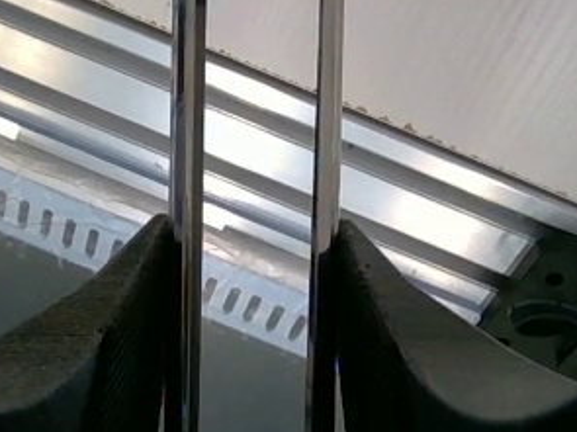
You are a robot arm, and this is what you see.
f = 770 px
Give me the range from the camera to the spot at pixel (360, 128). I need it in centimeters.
27.7 cm.

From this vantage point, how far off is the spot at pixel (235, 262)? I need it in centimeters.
32.7 cm.

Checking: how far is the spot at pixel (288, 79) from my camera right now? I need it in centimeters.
27.0 cm.

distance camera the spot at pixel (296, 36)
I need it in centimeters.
25.8 cm.

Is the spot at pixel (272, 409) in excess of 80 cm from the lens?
No.

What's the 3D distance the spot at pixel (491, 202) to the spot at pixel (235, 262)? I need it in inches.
4.3 in.

